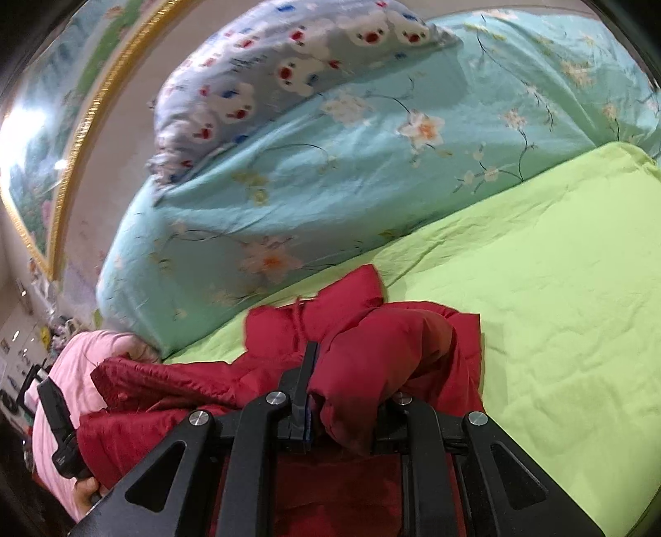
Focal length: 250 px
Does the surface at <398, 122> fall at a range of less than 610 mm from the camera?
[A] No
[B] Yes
B
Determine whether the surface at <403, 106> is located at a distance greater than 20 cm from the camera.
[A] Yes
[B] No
A
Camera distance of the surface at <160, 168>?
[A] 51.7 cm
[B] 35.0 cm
B
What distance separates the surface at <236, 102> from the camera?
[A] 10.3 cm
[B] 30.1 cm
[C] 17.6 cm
B
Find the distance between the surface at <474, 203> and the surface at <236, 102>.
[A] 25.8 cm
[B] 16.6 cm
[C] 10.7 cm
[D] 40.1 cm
D
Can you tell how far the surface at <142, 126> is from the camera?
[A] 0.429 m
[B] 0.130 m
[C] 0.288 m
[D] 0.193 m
A
